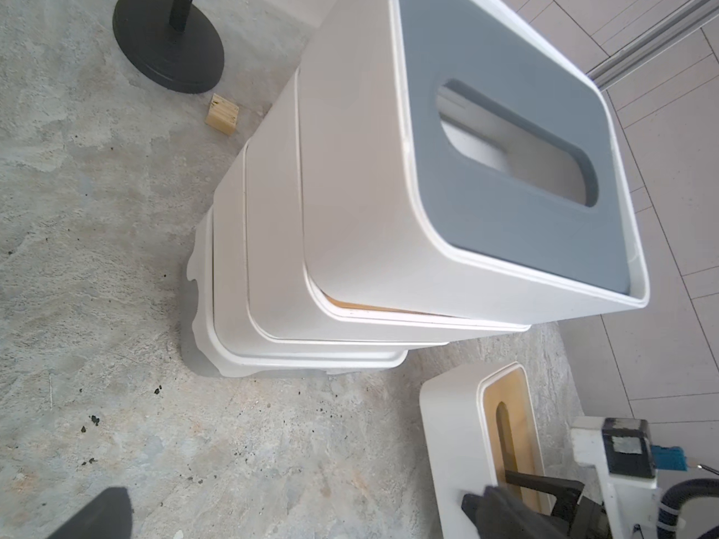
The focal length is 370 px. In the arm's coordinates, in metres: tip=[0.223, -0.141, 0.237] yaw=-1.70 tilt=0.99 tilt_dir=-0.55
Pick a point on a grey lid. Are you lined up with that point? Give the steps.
Grey lid: at (502, 219)
Where the gripper would land if it went straight down: (142, 471)
Offset right in the image ≈ 0.070 m
Offset up in the image ≈ 0.086 m
Image right, in the arm's axes = (cos(yaw), sin(yaw)) = (cos(-1.70), sin(-1.70)) = (-0.129, -0.992)
Image up, in the arm's axes = (-sin(yaw), cos(yaw)) = (0.992, -0.129)
Move = offset right × image right + offset up × image up = 0.070 × (-0.129, -0.992) + 0.086 × (0.992, -0.129) = (0.076, -0.081) m
Target = tip + move = (0.223, -0.141) + (0.076, -0.081) = (0.299, -0.222) m
Length of the move = √(0.076² + (-0.081)²) = 0.111 m
Lined up (within 0.02 m)? 0.111 ≥ 0.02, so no
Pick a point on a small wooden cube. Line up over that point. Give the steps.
Small wooden cube: at (221, 117)
Where the gripper would land if it went straight down: (142, 471)
Offset right in the image ≈ 0.023 m
Offset up in the image ≈ 0.315 m
Image right, in the arm's axes = (cos(yaw), sin(yaw)) = (cos(-1.70), sin(-1.70)) = (-0.129, -0.992)
Image up, in the arm's axes = (-sin(yaw), cos(yaw)) = (0.992, -0.129)
Move = offset right × image right + offset up × image up = 0.023 × (-0.129, -0.992) + 0.315 × (0.992, -0.129) = (0.310, -0.063) m
Target = tip + move = (0.223, -0.141) + (0.310, -0.063) = (0.533, -0.204) m
Length of the move = √(0.310² + (-0.063)²) = 0.316 m
Lined up before the move (within 0.02 m)? 0.316 ≥ 0.02, so no
